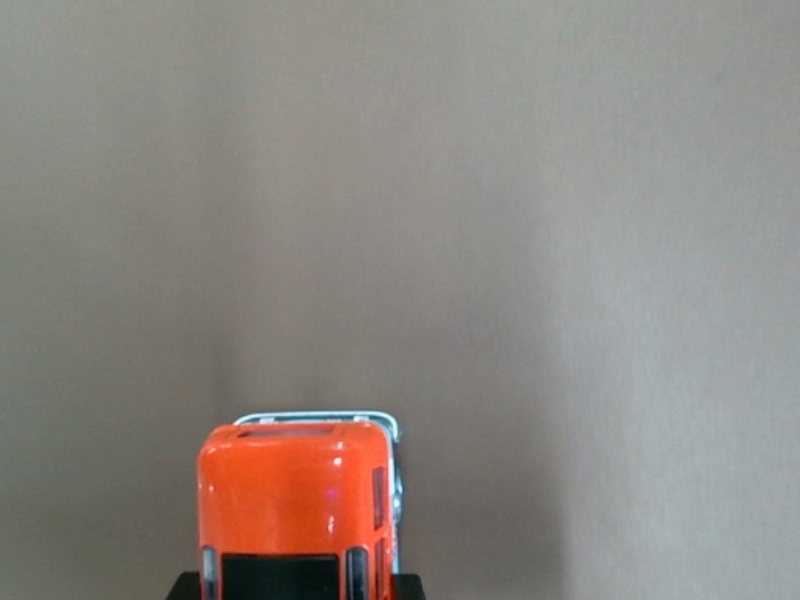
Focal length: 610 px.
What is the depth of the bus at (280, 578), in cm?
13.7
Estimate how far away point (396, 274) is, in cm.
18.5
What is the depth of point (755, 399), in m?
0.159
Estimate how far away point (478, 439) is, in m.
0.177
